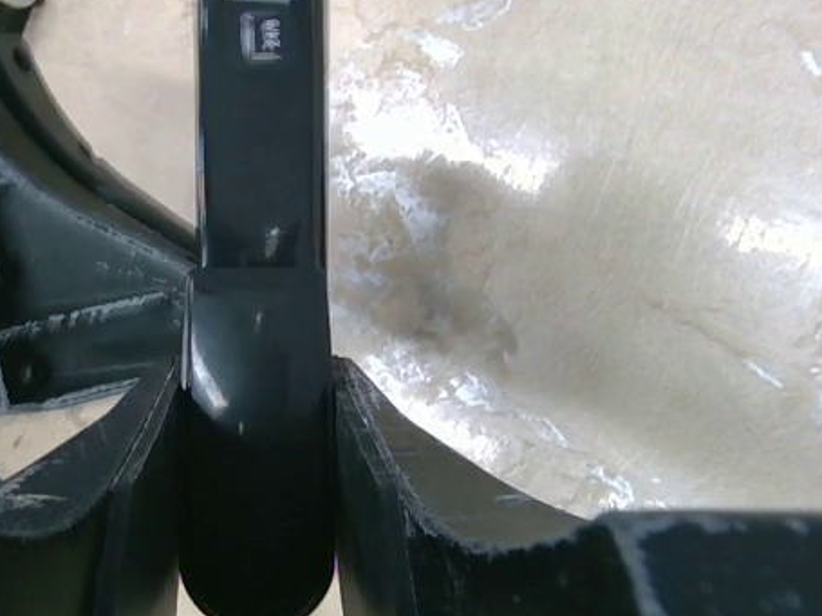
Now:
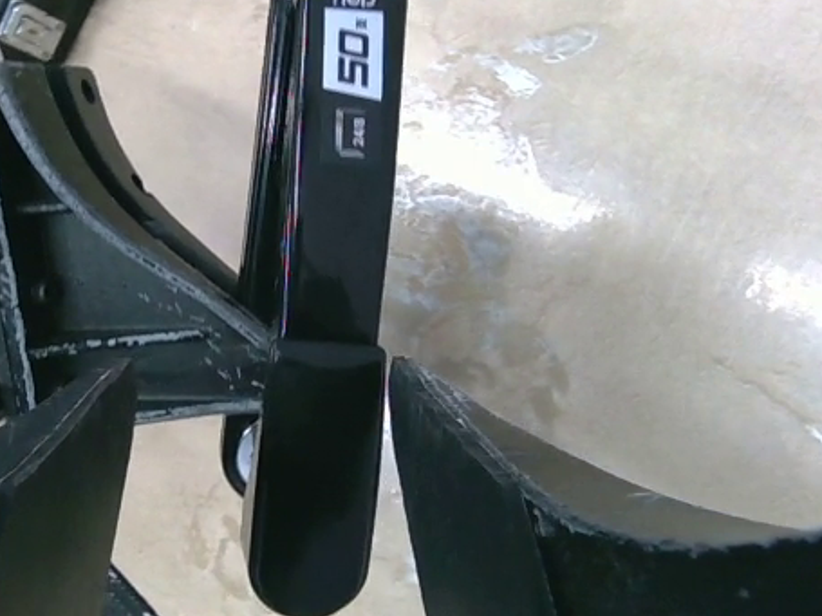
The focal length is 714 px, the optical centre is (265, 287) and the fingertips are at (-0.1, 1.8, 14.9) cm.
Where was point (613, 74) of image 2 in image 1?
[530, 36]
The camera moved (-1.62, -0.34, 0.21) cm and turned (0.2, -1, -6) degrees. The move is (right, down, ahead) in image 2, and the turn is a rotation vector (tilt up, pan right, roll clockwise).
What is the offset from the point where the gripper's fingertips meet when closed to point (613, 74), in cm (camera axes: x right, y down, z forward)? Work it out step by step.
Same point in image 1: (530, 36)
Lens distortion: small
Without the rotation = (530, 36) rotated by (-0.2, 1, 6) degrees = (569, 67)
Shift in x = 569 − 613 = -44 px
Pixels from centre = 569 − 265 = 304 px
Depth = (focal length × move right − pixels from centre × move ahead) ÷ shift = (714 × (-1.62) − 304 × 0.21) ÷ (-44) = (-1156.68 − 63.84) ÷ (-44) = -1220.52 ÷ (-44) = 27.7 cm
Right of the camera ≈ 13.7 cm
Down from the camera ≈ -8.3 cm
Offset = (right, down, depth) − fingertips = (13.7, -8.3, 27.7) − (-0.1, 1.8, 14.9) = (13.8, -10.1, 12.8) cm
Between the fingers? no
